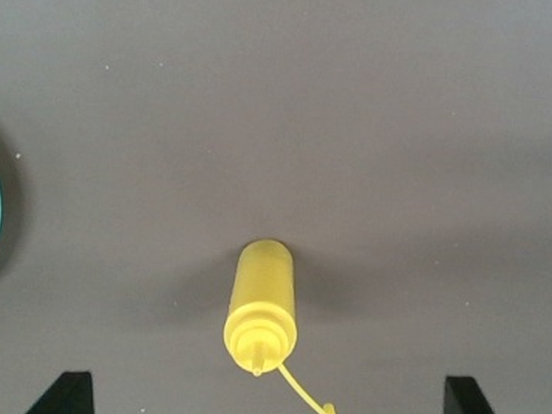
Along the approach direction, how far must the gripper still advance to reach the yellow squeeze bottle (mm)? 207 millimeters.
For alignment with the yellow squeeze bottle, what lateral step should the arm take (mm)? 21 millimeters to the left.
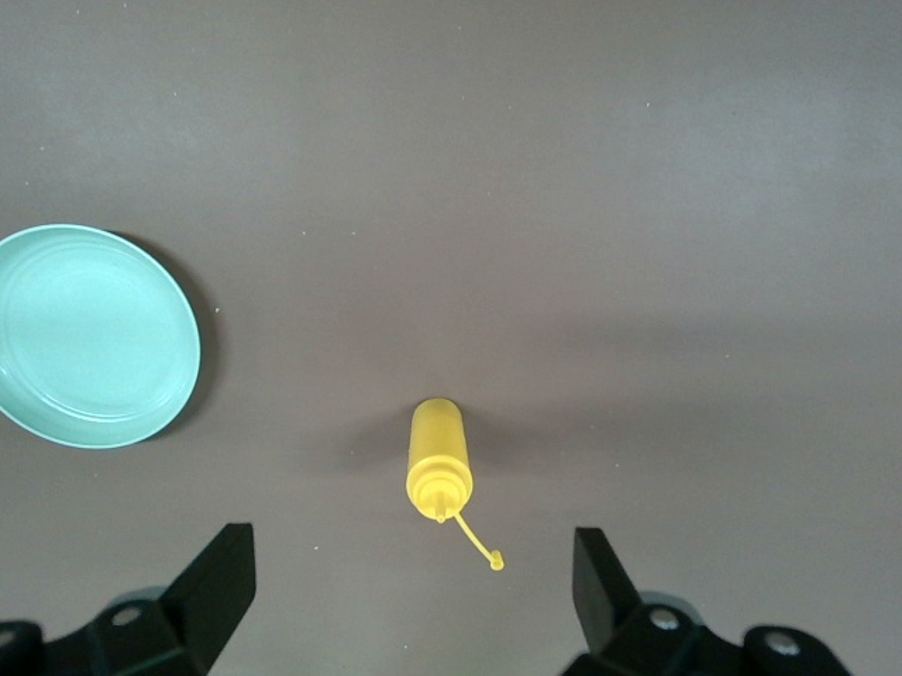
Along the approach direction, how far must the gripper still advance to reach the mint-green plate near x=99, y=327 (mm)? 329 millimeters.
For alignment with the yellow squeeze bottle, what lateral step should the arm take (mm)? 3 millimeters to the right.
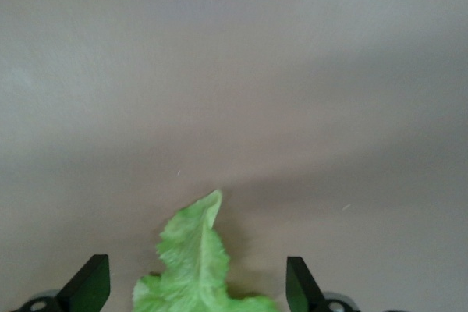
Along the approach direction, how far must the gripper still advance to reach the leaf (mm)? 71 millimeters.
For alignment with the leaf, what lateral step should the arm take (mm)? 17 millimeters to the left.
